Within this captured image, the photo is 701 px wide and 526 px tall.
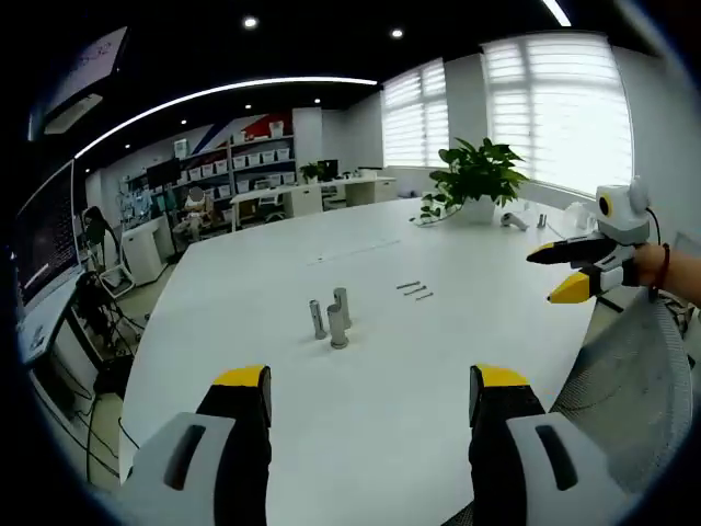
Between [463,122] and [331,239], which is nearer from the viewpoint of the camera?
[331,239]

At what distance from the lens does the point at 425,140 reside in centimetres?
316.4

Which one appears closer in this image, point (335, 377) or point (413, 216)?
point (335, 377)

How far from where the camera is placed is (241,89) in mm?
3213

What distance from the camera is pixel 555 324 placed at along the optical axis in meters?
0.30

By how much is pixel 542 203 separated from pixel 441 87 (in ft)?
7.14

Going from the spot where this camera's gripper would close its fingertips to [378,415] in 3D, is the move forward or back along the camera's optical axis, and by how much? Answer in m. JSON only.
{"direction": "forward", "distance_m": 0.098}

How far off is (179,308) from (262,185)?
4726 mm

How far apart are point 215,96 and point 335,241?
16.973 ft

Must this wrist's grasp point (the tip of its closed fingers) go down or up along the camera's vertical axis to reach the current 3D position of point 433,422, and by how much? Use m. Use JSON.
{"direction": "down", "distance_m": 0.106}

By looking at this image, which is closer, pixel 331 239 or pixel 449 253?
pixel 449 253

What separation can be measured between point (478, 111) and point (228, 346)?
3115 mm

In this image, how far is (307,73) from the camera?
305.2 cm

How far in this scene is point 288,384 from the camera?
255mm

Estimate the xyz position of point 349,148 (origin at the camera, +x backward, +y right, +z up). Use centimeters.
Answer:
(-529.3, -41.1, 300.4)

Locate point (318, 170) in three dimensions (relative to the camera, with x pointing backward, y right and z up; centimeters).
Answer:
(-327.2, -73.5, 148.6)

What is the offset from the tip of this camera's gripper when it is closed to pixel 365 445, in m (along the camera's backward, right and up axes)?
(-0.065, -0.004, -0.118)

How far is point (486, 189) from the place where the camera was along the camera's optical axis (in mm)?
762

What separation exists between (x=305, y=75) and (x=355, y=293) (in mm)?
4533

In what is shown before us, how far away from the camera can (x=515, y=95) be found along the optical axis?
159.6 centimetres

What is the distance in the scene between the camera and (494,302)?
0.39 meters

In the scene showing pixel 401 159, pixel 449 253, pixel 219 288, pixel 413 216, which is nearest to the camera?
pixel 219 288

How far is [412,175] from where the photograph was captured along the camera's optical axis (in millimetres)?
3628

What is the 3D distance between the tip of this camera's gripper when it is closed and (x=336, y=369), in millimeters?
184

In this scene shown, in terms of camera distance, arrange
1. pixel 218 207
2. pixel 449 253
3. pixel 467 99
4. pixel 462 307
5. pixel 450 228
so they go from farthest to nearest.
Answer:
pixel 218 207 > pixel 467 99 > pixel 450 228 > pixel 449 253 > pixel 462 307

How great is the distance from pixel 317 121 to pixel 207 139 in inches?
106.75

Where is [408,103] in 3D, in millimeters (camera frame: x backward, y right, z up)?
(-3200, 715, 2810)
